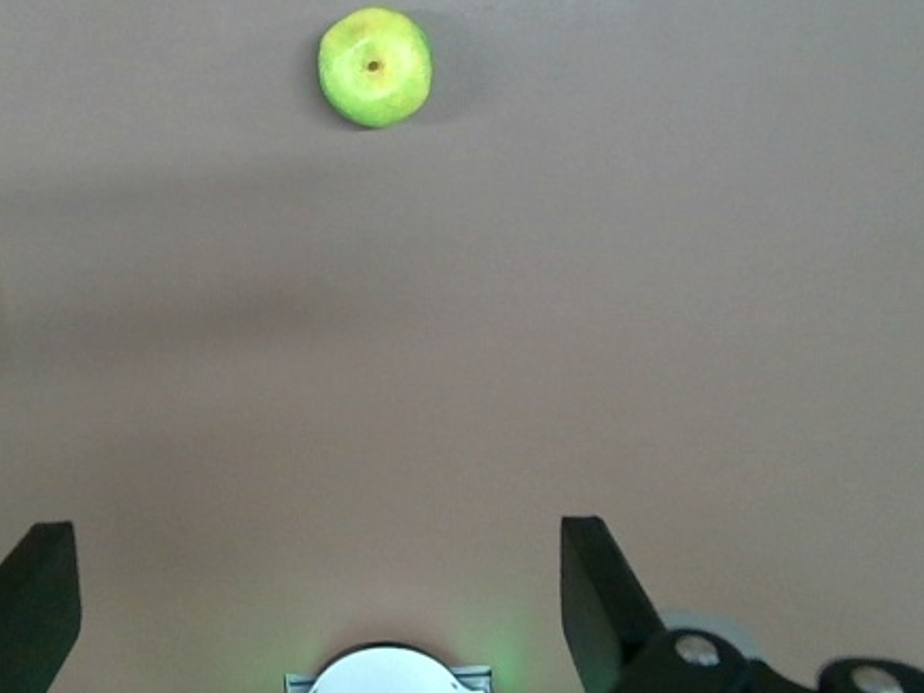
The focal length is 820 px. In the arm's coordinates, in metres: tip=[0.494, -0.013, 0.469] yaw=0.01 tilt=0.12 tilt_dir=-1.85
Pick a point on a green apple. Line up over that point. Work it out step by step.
Green apple: pixel (376, 68)
Where the gripper would land: (374, 173)
Offset right in the picture: about 0.003 m
Offset up in the picture: about 0.080 m
Picture right, in the arm's axes = (cos(yaw), sin(yaw)) = (cos(0.01), sin(0.01)) = (1.000, 0.010)
Picture up, in the arm's axes = (-sin(yaw), cos(yaw)) = (-0.010, 1.000)
Move = offset right * picture right + offset up * picture up = 0.003 * (1.000, 0.010) + 0.080 * (-0.010, 1.000) = (0.002, 0.080) m
Target = tip + move = (0.494, -0.013) + (0.002, 0.080) = (0.496, 0.067) m
Distance to move = sqrt(0.002^2 + 0.080^2) = 0.080 m
Lined up already (within 0.02 m)? 0.080 >= 0.02, so no
